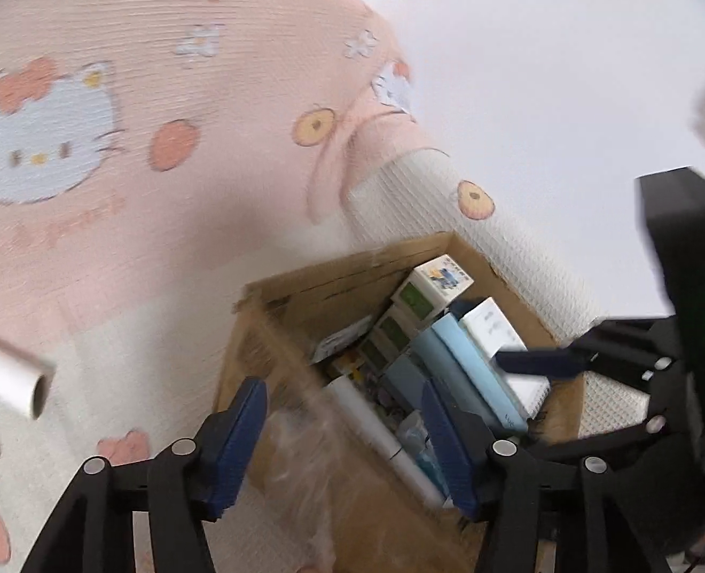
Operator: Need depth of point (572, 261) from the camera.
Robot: 379mm.
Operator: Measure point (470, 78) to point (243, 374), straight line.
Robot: 542mm.
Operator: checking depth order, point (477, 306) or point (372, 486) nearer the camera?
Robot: Point (372, 486).
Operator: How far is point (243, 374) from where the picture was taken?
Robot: 191mm.
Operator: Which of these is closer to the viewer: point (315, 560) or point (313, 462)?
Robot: Point (313, 462).
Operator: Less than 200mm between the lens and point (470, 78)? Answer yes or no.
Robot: No.
